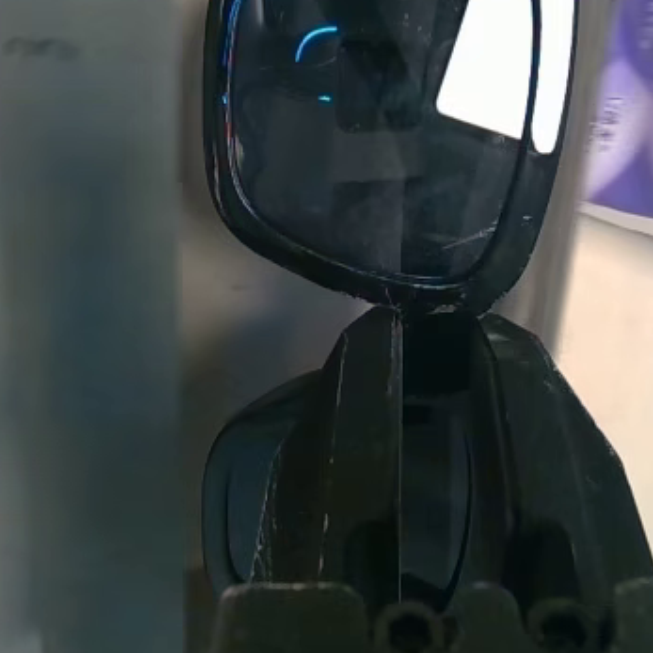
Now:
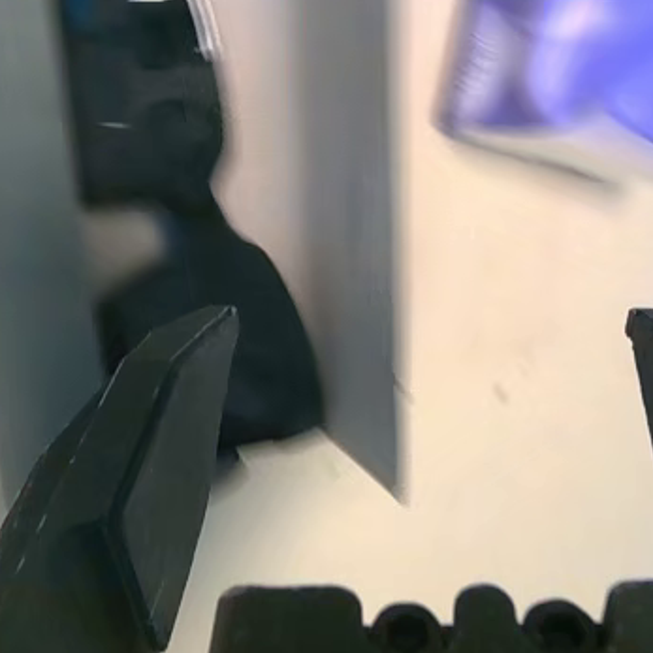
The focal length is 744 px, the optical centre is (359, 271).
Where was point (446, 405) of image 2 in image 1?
hidden
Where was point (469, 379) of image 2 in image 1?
hidden
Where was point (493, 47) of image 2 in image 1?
[624, 113]
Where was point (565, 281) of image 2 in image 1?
[636, 356]
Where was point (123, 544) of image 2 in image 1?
on the gripper
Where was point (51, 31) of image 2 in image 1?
[170, 84]
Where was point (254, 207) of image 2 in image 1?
hidden
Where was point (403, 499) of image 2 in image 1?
hidden
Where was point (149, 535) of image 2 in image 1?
on the gripper
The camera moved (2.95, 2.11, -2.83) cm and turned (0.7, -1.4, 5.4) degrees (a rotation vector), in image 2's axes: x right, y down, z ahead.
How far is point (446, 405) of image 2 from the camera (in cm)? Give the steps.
Match in image 1: hidden, so can't triangulate
Depth by eye: about 27.5 cm
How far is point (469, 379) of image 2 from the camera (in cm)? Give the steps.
Match in image 1: hidden, so can't triangulate
Depth by eye: about 28.0 cm
